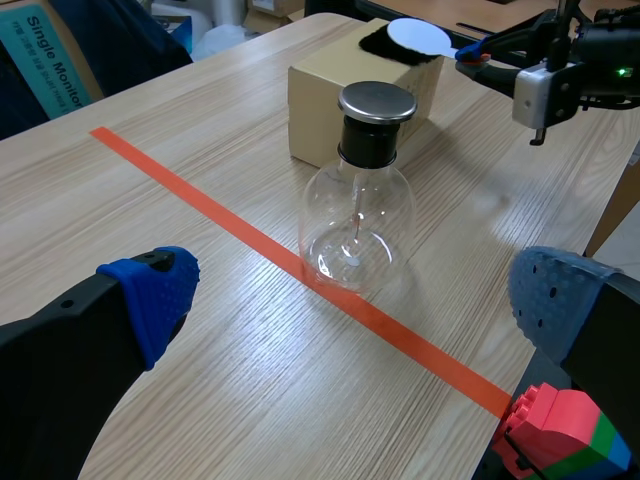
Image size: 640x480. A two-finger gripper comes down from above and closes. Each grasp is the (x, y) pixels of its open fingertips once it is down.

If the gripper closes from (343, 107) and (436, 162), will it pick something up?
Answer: Yes

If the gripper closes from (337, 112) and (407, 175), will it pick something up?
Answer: Yes

